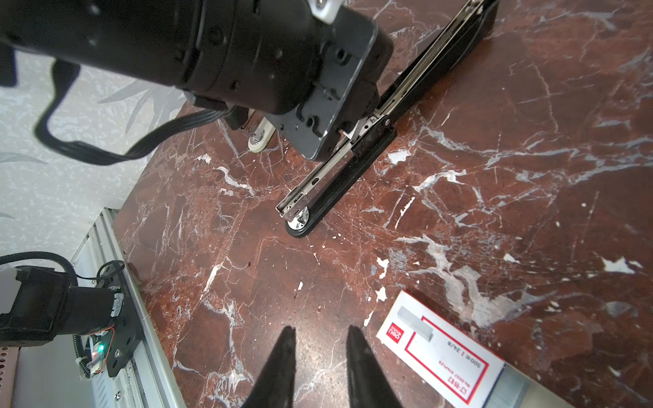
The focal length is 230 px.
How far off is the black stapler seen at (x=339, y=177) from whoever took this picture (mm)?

249 mm from the camera.

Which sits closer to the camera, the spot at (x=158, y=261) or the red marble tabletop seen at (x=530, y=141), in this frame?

It's the red marble tabletop seen at (x=530, y=141).

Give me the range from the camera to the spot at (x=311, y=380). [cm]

It's about 20.1 cm away.

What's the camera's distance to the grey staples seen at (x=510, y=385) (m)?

The depth is 0.135 m.

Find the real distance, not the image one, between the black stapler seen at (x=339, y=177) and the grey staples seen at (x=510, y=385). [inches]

Straight line: 7.6 in.

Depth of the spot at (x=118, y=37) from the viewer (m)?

0.069 m from the camera.

